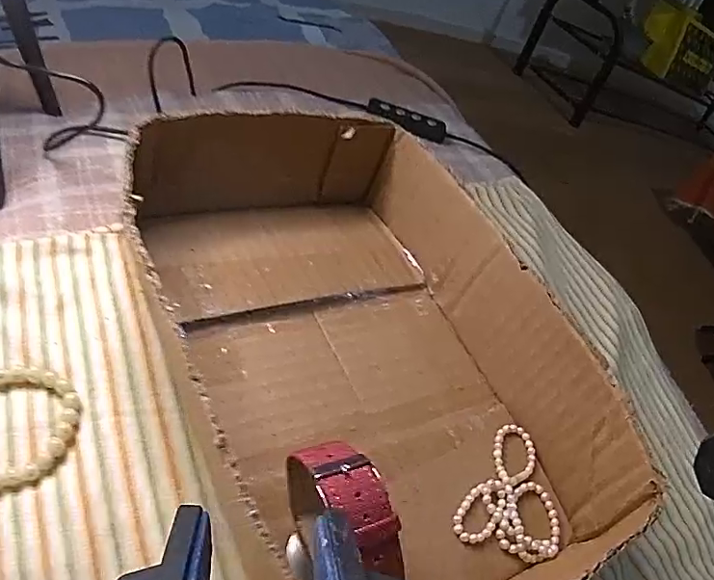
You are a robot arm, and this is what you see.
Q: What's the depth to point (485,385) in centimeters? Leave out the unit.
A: 31.0
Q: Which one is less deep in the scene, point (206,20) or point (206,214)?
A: point (206,214)
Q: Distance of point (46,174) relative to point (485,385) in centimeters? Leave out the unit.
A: 28.4
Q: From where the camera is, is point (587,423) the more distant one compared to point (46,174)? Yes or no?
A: no
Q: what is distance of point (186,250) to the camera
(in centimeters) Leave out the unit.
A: 30.0
